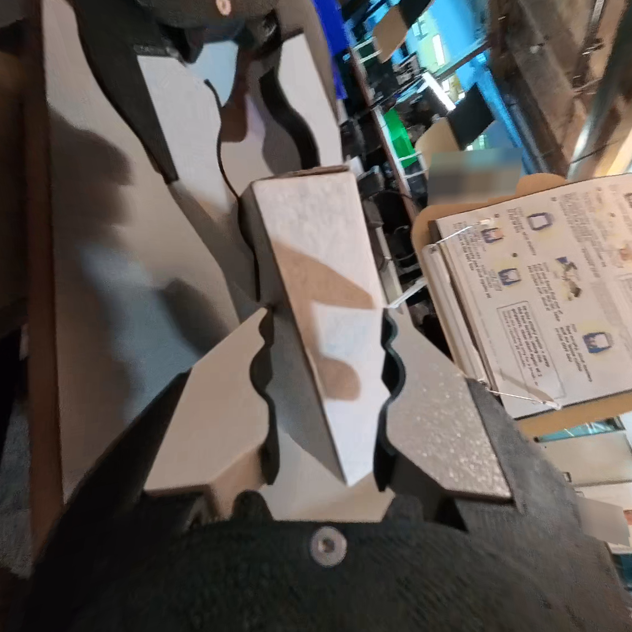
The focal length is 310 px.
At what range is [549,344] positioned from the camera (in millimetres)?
371

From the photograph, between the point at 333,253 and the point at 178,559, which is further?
the point at 333,253

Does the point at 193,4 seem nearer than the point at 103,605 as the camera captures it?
No

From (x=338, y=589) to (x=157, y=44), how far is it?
17.1 cm

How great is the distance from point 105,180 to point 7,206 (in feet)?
0.20

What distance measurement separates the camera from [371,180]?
30.94 inches

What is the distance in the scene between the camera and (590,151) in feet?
11.81

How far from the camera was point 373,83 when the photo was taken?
248.2 cm

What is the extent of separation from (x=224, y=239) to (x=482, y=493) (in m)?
0.14

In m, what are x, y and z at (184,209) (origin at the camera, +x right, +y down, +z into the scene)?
(-0.056, -0.046, 0.139)

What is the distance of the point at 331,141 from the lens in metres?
0.17

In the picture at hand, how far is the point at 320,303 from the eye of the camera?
0.14m

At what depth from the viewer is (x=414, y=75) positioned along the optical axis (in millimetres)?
2021

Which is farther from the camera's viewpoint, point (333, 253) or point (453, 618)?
point (333, 253)

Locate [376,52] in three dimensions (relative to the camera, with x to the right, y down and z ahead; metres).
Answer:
(0.464, -1.942, 2.390)

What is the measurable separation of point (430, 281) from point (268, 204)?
1.114 feet

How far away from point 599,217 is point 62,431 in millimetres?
605

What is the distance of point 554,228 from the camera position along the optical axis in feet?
1.35

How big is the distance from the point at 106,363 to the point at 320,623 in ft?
0.54

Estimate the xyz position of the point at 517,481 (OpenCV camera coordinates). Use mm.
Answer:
(42, 34, 59)

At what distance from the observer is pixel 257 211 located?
0.13 meters
